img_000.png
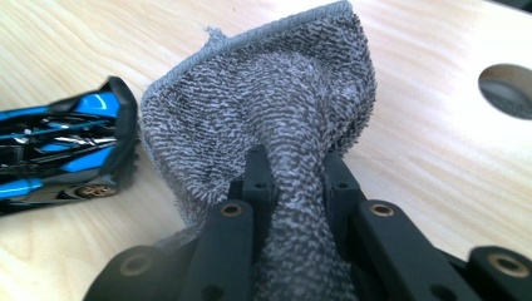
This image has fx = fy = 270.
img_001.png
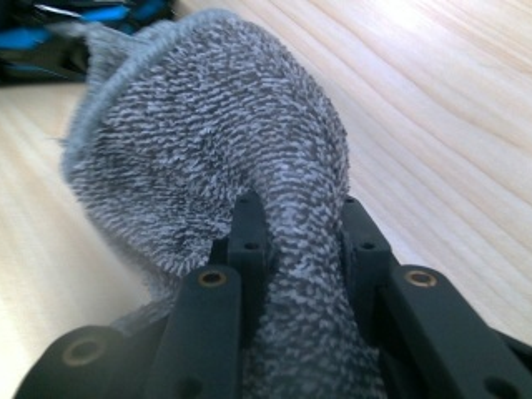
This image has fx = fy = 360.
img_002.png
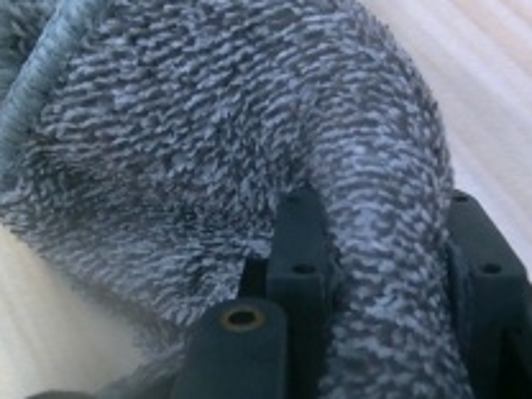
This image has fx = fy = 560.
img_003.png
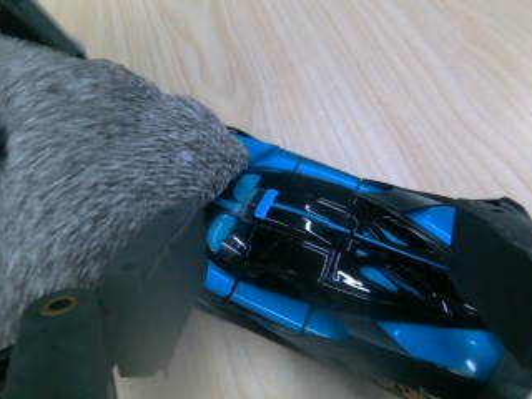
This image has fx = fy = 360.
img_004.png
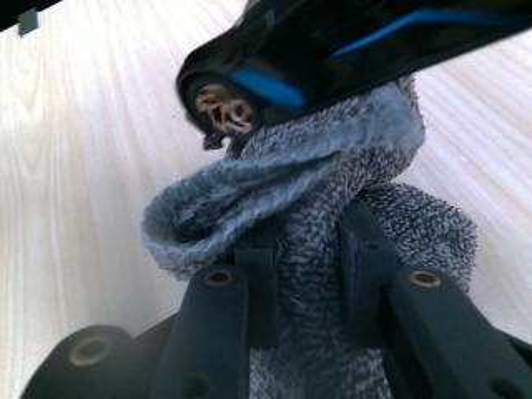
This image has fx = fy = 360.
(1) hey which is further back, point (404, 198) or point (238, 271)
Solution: point (404, 198)
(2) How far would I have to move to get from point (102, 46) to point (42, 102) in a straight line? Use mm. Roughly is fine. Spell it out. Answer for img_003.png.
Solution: one hundred twenty-seven millimetres
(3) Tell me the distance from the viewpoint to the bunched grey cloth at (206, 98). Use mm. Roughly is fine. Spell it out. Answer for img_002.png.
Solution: eighty-eight millimetres
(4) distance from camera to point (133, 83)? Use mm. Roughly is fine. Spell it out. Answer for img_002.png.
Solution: eighty-seven millimetres
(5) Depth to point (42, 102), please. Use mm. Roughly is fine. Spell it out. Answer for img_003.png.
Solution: one hundred twenty-four millimetres
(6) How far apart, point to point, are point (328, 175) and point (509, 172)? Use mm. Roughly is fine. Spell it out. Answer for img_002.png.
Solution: sixty-three millimetres
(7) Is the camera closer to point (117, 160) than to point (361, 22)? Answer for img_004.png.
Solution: no
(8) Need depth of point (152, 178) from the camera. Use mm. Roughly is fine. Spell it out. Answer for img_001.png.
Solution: ninety-seven millimetres
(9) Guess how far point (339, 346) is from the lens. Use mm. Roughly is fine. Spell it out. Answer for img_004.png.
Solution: eighty-one millimetres
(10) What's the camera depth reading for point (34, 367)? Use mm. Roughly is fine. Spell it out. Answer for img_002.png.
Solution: one hundred thirty-two millimetres
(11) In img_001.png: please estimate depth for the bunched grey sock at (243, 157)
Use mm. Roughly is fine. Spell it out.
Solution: ninety-four millimetres
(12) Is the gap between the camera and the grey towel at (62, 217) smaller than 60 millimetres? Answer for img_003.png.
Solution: no
